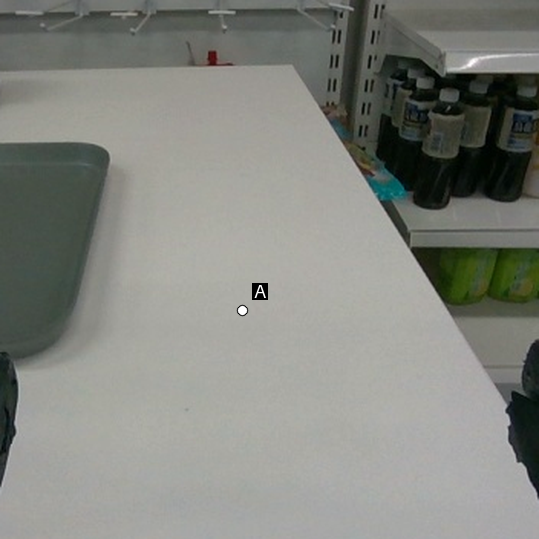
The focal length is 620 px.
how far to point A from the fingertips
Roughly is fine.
around 0.26 metres

